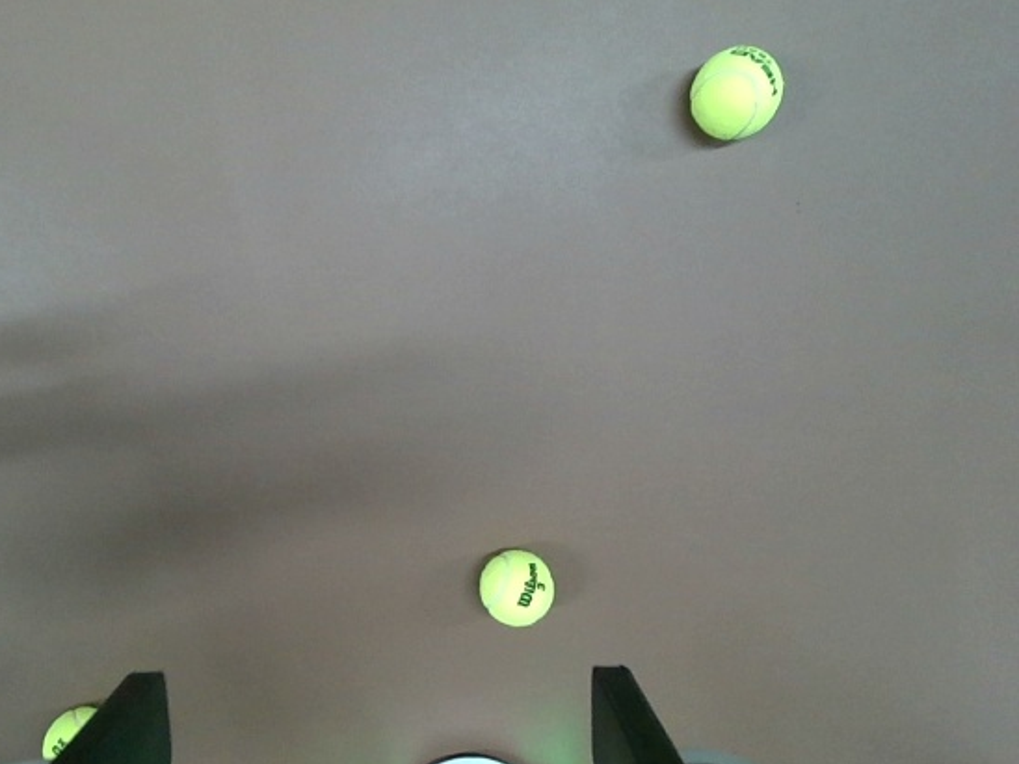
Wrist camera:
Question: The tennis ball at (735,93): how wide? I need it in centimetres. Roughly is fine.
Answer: The tennis ball at (735,93): about 7 centimetres.

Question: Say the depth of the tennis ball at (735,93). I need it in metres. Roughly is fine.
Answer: 0.54 metres, roughly.

